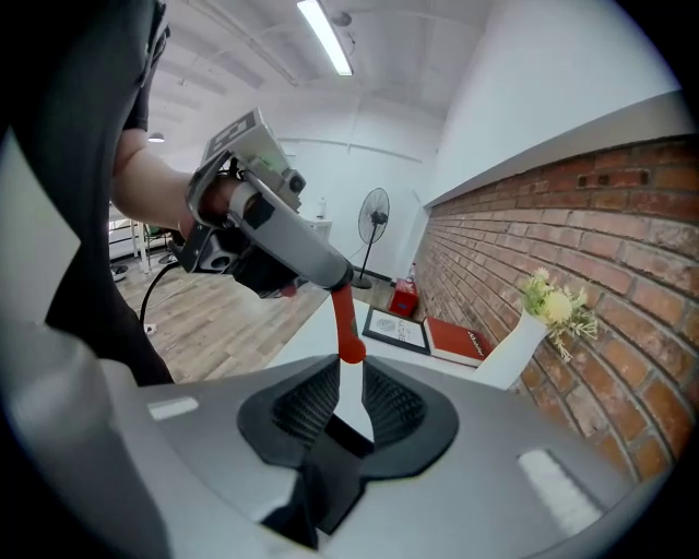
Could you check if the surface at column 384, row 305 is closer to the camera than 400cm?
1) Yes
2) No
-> 1)
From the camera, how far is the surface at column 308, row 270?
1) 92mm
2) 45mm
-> 1)
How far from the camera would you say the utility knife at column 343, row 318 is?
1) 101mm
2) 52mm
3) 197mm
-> 1)
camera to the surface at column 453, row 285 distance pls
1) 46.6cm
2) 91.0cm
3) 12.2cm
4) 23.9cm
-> 2)
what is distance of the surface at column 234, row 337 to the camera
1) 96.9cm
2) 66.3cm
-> 1)
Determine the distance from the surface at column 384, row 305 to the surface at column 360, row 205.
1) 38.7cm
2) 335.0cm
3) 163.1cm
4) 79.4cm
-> 3)
